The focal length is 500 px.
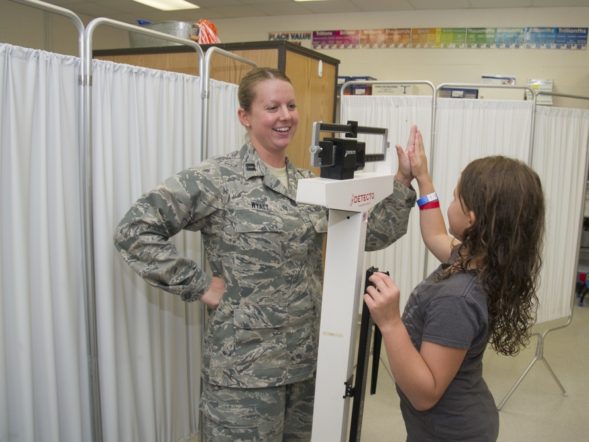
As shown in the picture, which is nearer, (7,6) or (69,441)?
(69,441)

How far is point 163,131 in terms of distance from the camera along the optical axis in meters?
1.88

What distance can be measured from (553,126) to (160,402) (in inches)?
105

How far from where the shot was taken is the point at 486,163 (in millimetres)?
1105

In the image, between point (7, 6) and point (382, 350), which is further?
point (7, 6)

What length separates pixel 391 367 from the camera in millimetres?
1083

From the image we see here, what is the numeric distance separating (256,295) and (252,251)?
0.14m

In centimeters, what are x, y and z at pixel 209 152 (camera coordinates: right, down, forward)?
(-35, -29, 211)

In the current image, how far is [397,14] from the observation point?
20.5ft

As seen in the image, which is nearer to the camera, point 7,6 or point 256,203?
point 256,203

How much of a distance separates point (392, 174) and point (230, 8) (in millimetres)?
6165

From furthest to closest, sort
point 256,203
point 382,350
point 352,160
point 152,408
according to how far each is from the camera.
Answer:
point 382,350
point 152,408
point 256,203
point 352,160

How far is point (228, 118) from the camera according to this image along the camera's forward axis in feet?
7.19

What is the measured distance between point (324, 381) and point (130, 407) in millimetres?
966

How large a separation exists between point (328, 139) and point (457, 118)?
6.92 ft

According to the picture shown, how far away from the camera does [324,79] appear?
9.15 ft

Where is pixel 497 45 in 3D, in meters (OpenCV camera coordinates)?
(2.33, -2.02, 5.78)

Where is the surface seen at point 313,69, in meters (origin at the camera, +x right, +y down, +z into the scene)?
(0.10, -0.79, 2.65)

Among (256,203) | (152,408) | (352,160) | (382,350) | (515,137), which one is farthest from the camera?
(382,350)

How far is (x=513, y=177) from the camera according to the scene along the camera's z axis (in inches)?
42.1

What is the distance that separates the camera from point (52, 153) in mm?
1489

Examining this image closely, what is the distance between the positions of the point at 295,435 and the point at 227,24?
6713mm

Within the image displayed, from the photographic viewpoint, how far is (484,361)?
363cm
